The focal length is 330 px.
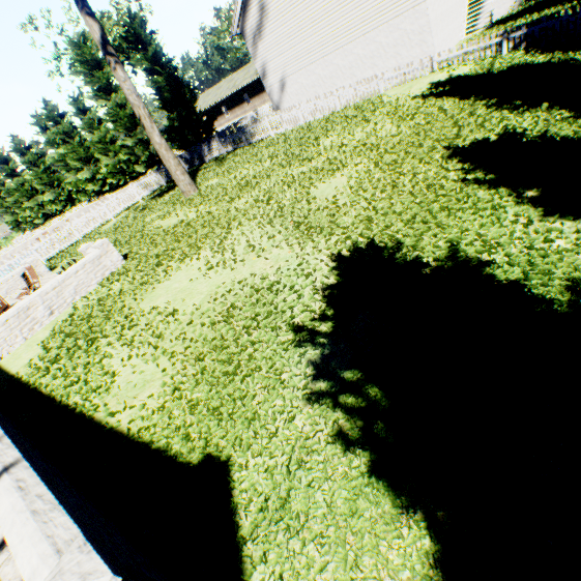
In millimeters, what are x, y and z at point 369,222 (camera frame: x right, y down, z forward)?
(1640, -1428, 6896)

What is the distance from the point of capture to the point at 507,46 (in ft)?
43.1

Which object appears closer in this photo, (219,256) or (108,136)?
(219,256)

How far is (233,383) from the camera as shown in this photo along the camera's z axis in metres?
4.72

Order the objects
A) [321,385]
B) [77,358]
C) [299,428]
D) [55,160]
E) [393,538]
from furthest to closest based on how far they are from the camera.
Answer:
1. [55,160]
2. [77,358]
3. [321,385]
4. [299,428]
5. [393,538]

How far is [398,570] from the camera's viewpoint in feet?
8.67

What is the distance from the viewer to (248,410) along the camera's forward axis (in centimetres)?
429

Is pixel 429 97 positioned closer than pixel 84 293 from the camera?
No

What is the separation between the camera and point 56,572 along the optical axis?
179 centimetres

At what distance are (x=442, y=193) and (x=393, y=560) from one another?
630 centimetres

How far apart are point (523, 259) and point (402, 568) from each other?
415 cm

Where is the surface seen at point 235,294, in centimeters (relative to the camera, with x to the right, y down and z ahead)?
(-111, 8, 667)

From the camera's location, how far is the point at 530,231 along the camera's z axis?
17.1 ft

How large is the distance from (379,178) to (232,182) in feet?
27.4

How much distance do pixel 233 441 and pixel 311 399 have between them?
1049 mm

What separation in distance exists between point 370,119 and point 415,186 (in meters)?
7.02

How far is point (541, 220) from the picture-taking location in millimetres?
5224

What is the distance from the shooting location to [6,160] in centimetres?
5037

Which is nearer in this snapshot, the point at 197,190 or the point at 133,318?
the point at 133,318

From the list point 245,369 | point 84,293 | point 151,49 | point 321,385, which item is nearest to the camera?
point 321,385

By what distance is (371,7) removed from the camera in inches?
633

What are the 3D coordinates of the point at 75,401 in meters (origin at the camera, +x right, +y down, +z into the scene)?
(-3.67, 1.88, 5.67)

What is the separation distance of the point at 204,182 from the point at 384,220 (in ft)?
46.4
